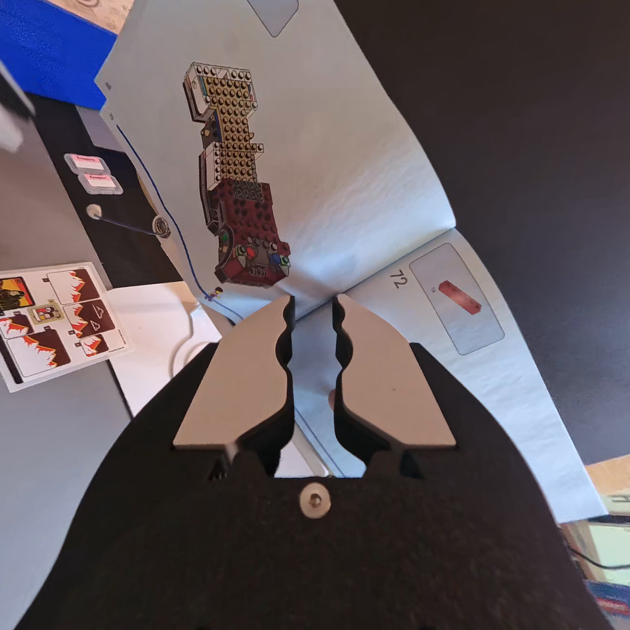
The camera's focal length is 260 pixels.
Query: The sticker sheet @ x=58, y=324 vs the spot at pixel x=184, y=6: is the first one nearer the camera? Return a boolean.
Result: False
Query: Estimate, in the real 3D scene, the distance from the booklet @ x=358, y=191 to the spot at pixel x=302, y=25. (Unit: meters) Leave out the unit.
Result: 0.075
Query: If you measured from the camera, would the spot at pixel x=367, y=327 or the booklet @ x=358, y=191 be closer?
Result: spot at pixel x=367, y=327
